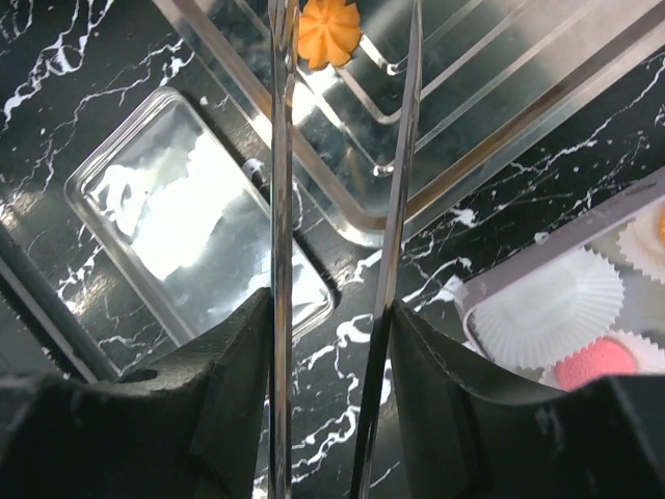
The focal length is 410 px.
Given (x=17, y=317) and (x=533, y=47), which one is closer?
(x=533, y=47)

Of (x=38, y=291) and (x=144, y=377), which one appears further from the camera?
(x=38, y=291)

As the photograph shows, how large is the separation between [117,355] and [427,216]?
26.5 cm

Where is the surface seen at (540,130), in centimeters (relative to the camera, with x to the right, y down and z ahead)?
(11.8, -7.2, 23.4)

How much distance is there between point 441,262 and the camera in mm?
268

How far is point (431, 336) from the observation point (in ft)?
0.334

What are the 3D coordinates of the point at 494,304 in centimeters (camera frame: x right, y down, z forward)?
(9.2, 2.9, 23.7)

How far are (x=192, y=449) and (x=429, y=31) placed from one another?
0.258m

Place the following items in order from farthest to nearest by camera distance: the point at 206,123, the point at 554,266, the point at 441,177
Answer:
1. the point at 206,123
2. the point at 441,177
3. the point at 554,266

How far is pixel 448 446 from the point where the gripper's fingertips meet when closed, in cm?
8.3

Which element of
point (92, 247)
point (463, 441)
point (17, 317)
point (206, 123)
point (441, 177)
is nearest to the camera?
point (463, 441)

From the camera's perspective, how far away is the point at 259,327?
4.40 inches

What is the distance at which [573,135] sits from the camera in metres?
0.242

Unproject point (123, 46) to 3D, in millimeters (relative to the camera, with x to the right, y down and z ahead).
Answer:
(-149, -145, 281)

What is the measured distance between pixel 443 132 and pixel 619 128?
102 mm

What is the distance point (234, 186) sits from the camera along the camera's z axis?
0.281 m

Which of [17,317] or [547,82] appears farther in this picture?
[17,317]

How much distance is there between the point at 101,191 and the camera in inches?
11.85

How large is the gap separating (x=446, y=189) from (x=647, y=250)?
11.4 cm

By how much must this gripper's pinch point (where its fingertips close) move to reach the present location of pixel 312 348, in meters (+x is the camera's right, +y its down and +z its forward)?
(-0.016, 0.049, 0.146)

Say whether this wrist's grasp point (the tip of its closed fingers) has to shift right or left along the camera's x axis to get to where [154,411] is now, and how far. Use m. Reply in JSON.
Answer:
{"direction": "left", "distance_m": 0.020}

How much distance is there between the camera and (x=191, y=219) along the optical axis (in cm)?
29.1

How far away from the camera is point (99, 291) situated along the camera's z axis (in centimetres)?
31.9

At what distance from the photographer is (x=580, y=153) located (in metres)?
0.243

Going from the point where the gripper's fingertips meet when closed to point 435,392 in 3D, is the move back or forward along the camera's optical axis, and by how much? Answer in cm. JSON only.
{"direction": "back", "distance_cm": 7.0}

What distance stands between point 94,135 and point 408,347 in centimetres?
29.6

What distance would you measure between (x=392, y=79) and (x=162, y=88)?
15.6 centimetres
